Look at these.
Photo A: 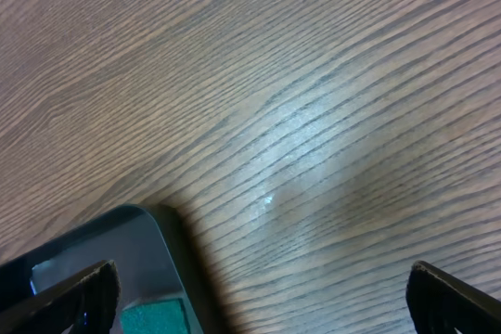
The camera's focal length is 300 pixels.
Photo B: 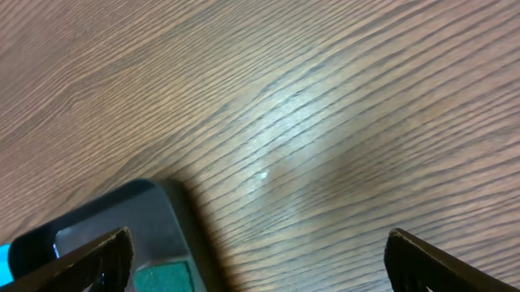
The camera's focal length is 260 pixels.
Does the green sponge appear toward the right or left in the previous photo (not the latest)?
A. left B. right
A

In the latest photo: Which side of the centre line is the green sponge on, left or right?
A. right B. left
B

